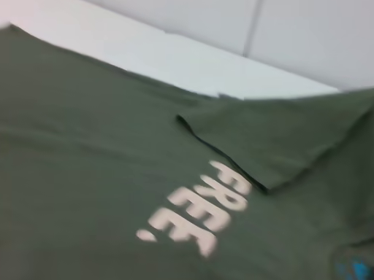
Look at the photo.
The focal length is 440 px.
Would you say the blue neck label at (358,272) lies more than 0.65 m from where the camera is? no
Would you say the surface at (38,253) lies more than 0.4 m from where the camera is? no
Would you say the surface at (245,217) lies more than 0.2 m from where the camera is? yes
Would you say the surface at (33,85) lies more than 1 m from where the camera is? no
Would you say the surface at (137,198) lies more than 0.82 m from where the camera is? no
Would you say the surface at (356,15) lies more than 1 m from where the camera is? no
Guess how far the surface at (109,152) is from the lens. [m] 0.463 m
